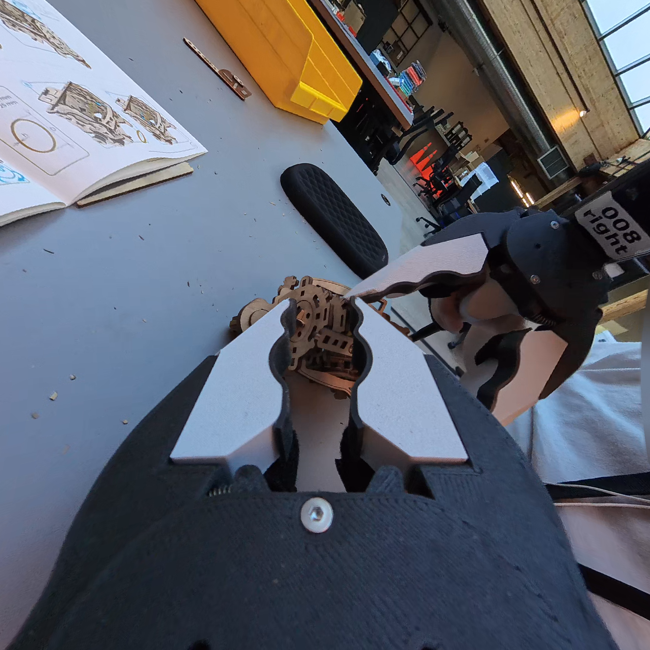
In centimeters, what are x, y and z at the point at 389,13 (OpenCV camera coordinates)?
(110.7, -538.3, 470.5)

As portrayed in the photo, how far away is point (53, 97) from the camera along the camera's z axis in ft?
0.51

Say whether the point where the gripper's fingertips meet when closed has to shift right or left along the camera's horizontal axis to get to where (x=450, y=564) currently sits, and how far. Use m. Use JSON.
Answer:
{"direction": "right", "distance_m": 0.021}

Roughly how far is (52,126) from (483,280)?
0.911 feet

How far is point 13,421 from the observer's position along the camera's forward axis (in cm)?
9.9

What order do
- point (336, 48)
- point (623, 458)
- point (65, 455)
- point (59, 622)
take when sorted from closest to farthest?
point (59, 622), point (65, 455), point (623, 458), point (336, 48)

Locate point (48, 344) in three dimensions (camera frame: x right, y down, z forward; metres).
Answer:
(-0.117, 0.008, 0.116)

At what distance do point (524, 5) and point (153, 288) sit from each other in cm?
819.4

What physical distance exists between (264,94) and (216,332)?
17.68 inches

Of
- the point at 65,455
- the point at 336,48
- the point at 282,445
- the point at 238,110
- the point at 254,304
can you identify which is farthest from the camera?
the point at 336,48

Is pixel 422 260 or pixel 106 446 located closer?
pixel 106 446

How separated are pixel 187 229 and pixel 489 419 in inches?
8.32

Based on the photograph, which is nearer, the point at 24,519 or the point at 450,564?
the point at 450,564

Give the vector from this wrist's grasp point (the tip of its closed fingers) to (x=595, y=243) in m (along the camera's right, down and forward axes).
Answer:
(0.170, -0.037, 0.019)

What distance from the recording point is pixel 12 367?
0.346 ft

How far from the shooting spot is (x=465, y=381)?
0.683ft

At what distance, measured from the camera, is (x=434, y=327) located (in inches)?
35.13

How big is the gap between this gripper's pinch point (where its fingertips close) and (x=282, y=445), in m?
0.09

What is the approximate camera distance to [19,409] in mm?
101

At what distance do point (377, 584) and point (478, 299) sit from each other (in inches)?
7.67

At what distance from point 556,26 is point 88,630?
27.275ft

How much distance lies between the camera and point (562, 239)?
17.5 cm

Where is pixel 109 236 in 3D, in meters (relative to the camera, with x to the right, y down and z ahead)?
(-0.123, -0.050, 0.155)

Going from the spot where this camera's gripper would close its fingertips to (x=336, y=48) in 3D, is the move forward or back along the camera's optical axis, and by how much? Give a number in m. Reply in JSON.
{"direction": "forward", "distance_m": 0.371}

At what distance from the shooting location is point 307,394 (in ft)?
0.66

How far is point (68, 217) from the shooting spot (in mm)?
145

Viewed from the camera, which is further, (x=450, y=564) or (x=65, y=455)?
(x=65, y=455)
